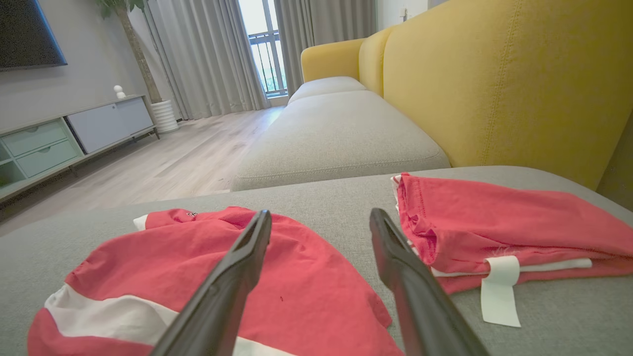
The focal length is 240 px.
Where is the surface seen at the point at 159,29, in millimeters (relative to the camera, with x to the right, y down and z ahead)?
(-2071, -2222, 3114)

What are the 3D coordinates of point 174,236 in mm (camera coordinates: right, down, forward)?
(-127, 34, 215)

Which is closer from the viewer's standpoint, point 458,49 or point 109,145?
point 458,49

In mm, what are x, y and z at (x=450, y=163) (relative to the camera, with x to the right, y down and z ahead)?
(335, -86, 606)

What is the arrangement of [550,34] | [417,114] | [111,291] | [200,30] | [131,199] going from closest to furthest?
[111,291], [550,34], [417,114], [131,199], [200,30]

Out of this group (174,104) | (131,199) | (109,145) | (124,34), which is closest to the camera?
(131,199)

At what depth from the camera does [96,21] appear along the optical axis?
2.36m

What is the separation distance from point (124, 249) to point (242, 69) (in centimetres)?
372.8

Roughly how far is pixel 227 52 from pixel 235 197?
359.4cm

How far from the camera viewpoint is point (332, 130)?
721mm

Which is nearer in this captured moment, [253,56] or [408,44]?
[408,44]

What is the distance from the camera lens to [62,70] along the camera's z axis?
79.46 inches

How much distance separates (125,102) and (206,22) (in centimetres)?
162.5

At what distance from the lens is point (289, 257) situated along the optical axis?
210 mm

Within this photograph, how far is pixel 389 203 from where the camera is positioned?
322mm

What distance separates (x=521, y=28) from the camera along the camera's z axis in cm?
39.4

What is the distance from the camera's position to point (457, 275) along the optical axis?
7.74 inches

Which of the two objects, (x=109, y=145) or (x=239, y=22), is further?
(x=239, y=22)

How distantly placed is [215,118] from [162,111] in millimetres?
666

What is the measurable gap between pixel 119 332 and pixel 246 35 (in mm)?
3796

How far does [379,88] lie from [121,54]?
9.788 ft

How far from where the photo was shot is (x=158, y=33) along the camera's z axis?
313.0cm

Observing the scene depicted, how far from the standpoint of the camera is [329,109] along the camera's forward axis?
3.321 ft
